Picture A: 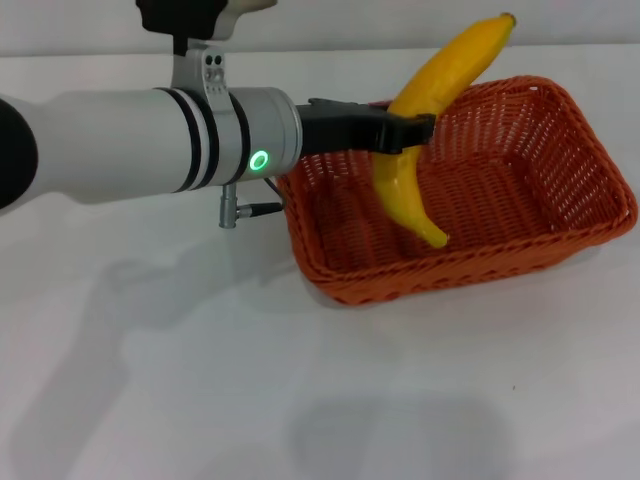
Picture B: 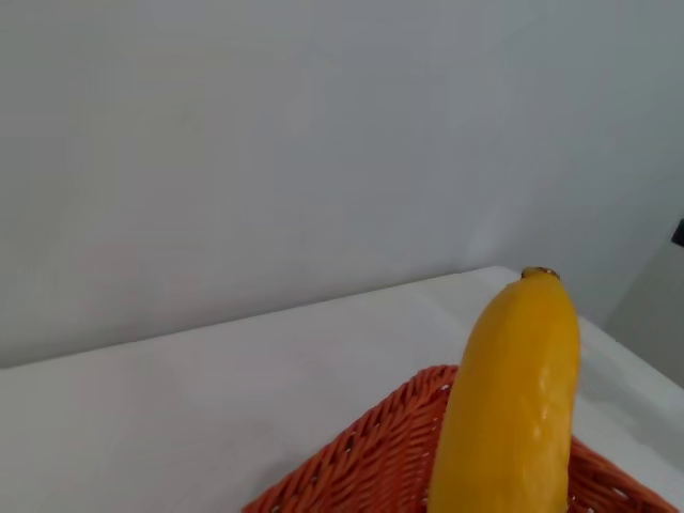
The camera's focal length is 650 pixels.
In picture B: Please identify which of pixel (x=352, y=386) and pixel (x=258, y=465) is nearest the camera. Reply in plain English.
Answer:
The closer one is pixel (x=258, y=465).
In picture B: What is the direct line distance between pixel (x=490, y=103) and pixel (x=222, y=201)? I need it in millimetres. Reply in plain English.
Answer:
They're about 257 mm apart.
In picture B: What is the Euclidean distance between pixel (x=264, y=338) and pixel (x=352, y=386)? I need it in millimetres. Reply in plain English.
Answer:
I'd say 73 mm.
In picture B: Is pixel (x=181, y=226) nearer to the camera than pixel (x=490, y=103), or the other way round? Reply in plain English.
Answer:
It's pixel (x=181, y=226).
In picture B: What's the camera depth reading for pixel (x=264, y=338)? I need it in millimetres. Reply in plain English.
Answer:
Maybe 478 mm.
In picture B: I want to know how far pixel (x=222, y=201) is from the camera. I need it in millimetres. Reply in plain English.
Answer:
Depth: 421 mm.
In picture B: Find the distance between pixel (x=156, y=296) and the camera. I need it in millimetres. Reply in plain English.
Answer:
Estimated at 436 mm.
